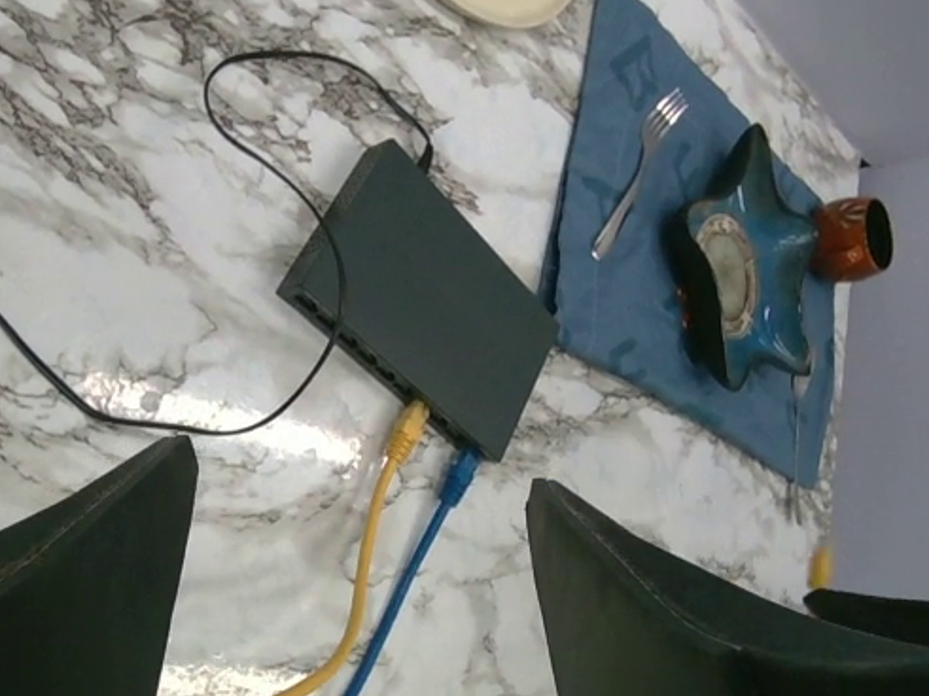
How much do the fingers need to go left or right to get in line with the flat black switch seen at [420, 301]?
right by 24 mm
Straight-line distance, gripper fingertips to the yellow plug seen at [403, 437]?
about 242 mm
The blue plug seen at [458, 471]: left or right of the hand?
right
Find the distance between the blue plug seen at [458, 471] and the camera.
about 413 mm
